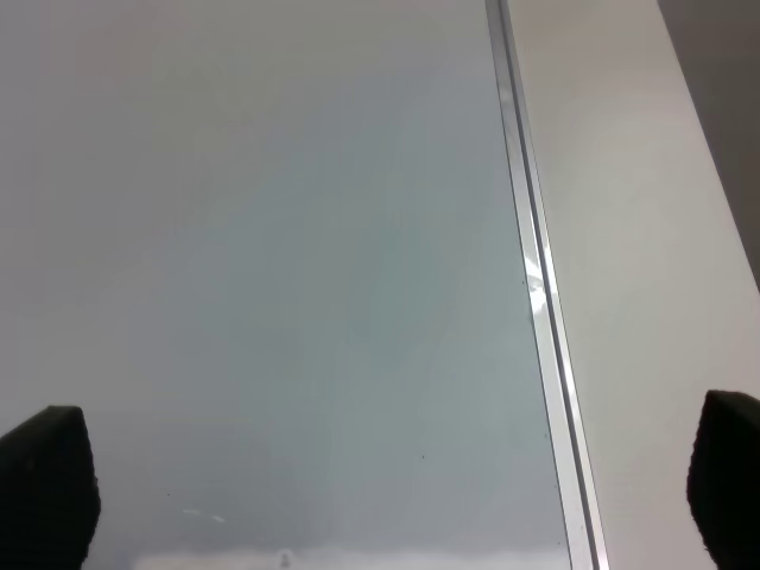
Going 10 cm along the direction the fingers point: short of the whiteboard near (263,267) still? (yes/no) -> Yes
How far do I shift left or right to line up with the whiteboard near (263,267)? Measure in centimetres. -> 6.5 cm to the left
